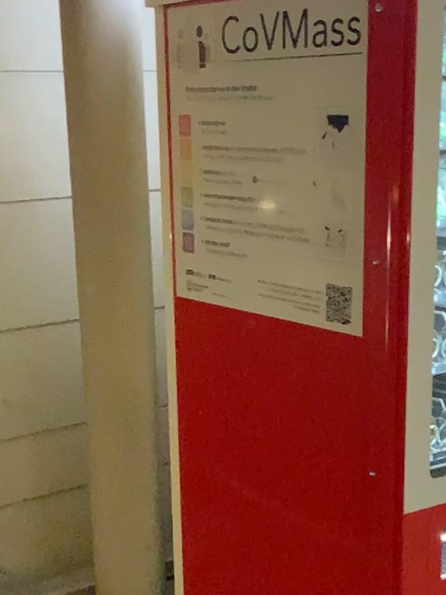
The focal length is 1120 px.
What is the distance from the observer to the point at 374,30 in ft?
7.59

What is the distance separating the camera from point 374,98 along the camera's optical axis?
2.33 meters

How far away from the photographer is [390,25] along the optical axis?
229 cm

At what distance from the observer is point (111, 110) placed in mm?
3014

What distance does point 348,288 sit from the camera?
8.27 ft

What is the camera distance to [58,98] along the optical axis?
3523 millimetres

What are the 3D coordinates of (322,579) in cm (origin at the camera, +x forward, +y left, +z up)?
(271, -24, -69)

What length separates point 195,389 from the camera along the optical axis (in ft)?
9.99

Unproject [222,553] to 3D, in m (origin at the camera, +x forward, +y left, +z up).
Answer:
(3.04, 0.00, -0.70)

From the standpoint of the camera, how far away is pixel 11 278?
359cm

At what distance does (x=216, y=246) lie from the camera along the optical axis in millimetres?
2884

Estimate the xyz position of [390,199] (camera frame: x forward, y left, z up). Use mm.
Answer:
(2343, -348, 202)
